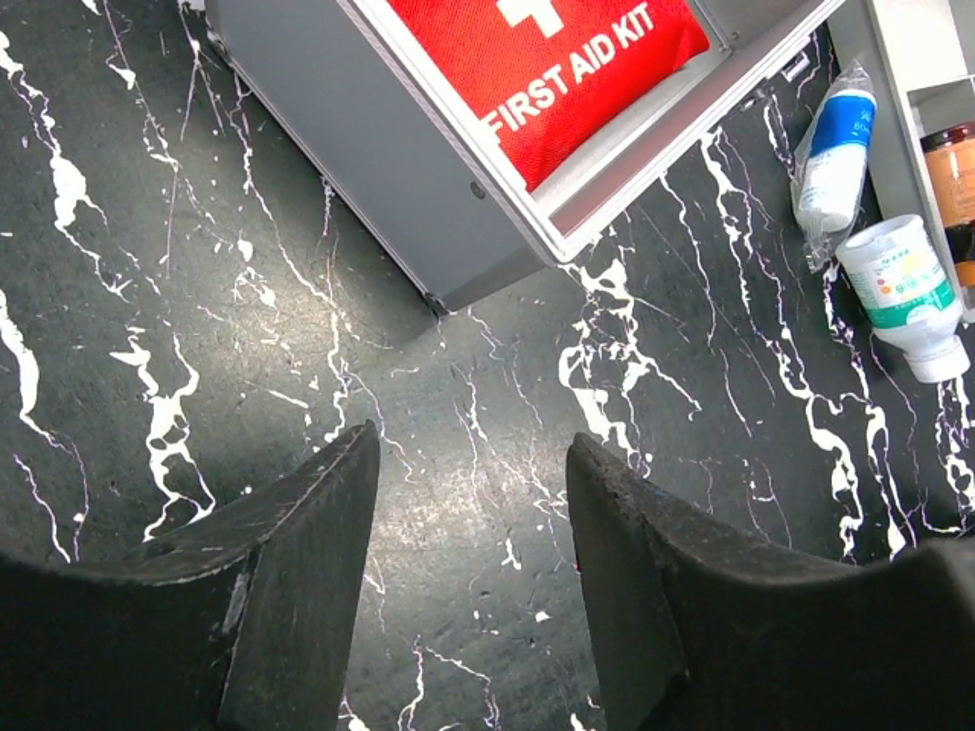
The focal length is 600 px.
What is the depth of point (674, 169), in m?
0.334
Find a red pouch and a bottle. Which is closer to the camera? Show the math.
Red pouch: at (546, 69), depth ~ 26.4 cm
Bottle: at (891, 265), depth ~ 34.3 cm
Comparison: 26.4 < 34.3
Closer to the camera: red pouch
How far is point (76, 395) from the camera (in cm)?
22.8
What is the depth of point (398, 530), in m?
0.268
